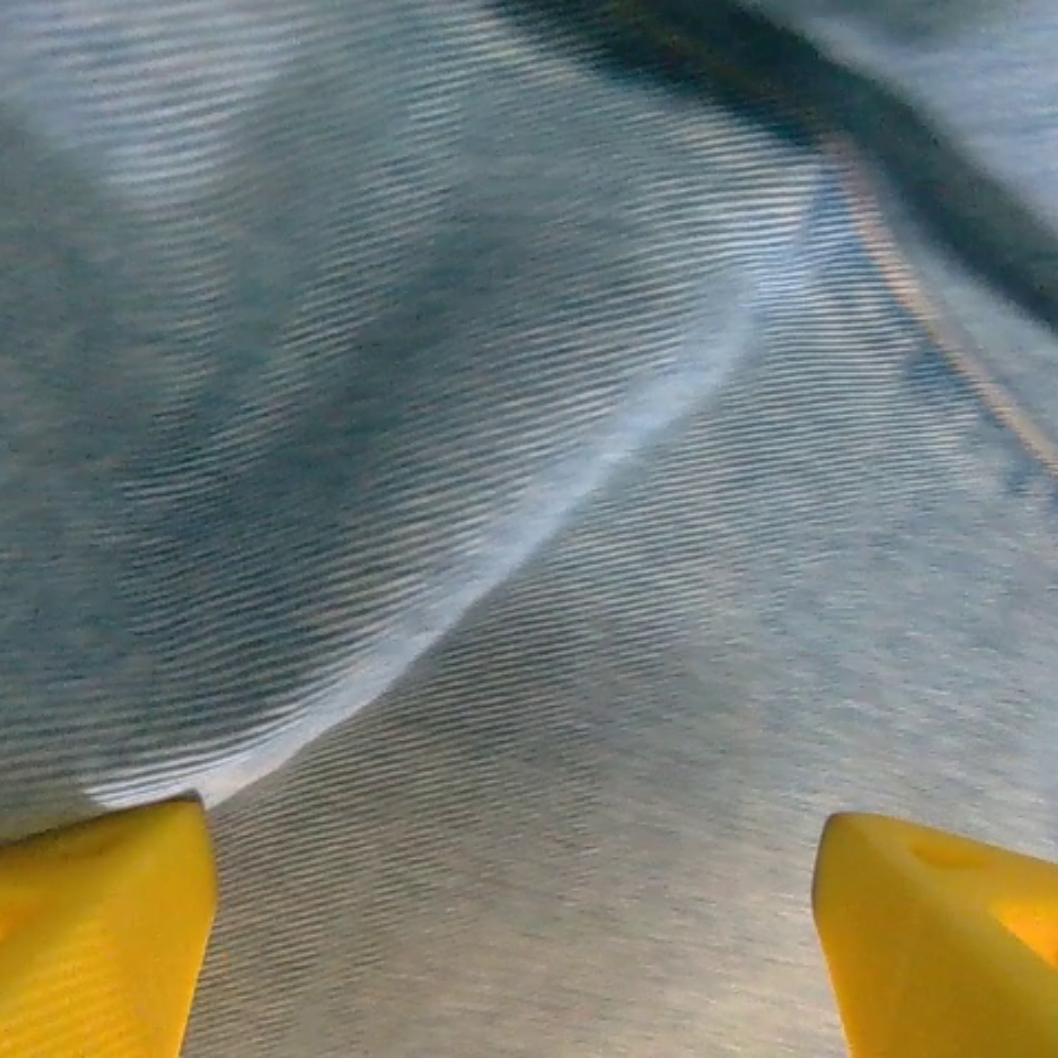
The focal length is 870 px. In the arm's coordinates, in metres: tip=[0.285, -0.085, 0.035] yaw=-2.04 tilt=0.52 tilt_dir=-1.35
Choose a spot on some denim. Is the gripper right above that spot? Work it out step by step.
Denim: pixel (470, 441)
Where the gripper would land: (447, 778)
Gap right in the picture ≈ -0.001 m
Gap up in the picture ≈ 0.043 m
Picture right, in the arm's axes = (cos(yaw), sin(yaw)) = (cos(-2.04), sin(-2.04)) = (-0.452, -0.892)
Picture up, in the arm's axes = (-sin(yaw), cos(yaw)) = (0.892, -0.452)
Move = gap right * picture right + gap up * picture up = -0.001 * (-0.452, -0.892) + 0.043 * (0.892, -0.452) = (0.039, -0.019) m
New position = tip + move = (0.285, -0.085) + (0.039, -0.019) = (0.324, -0.104) m
Length of the move = sqrt(0.039^2 + (-0.019)^2) = 0.043 m
Lined up (within 0.02 m)? 0.043 >= 0.02, so no
